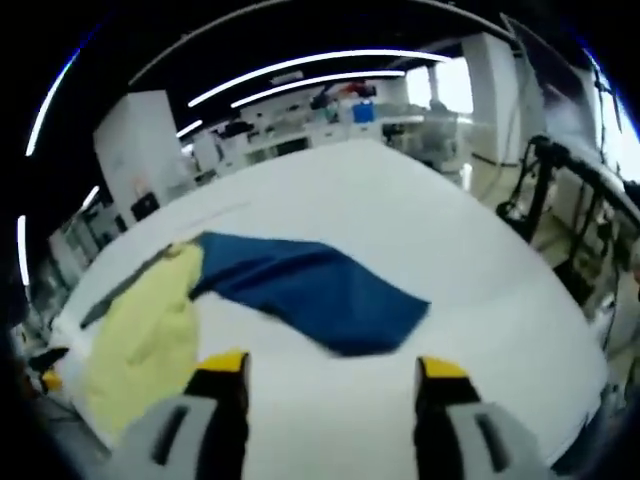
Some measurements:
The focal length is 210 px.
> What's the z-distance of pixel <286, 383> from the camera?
145 mm
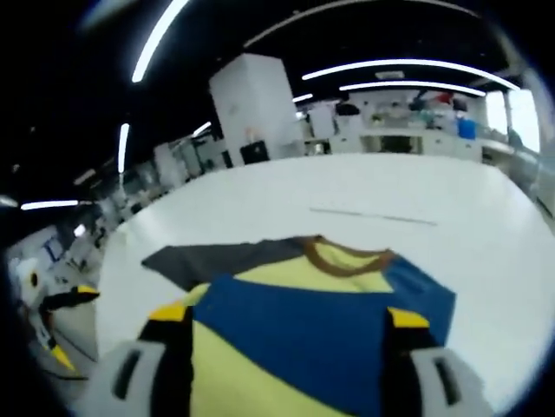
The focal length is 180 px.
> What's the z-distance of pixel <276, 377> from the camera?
128 mm
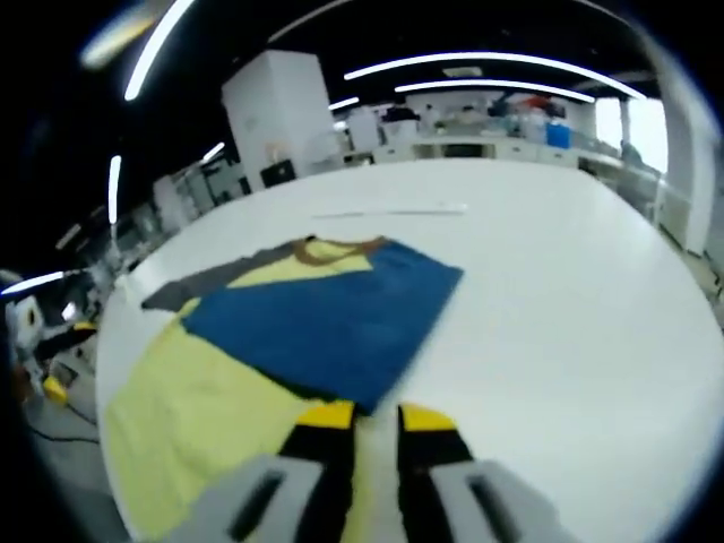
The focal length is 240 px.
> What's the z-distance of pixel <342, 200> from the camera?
469 mm
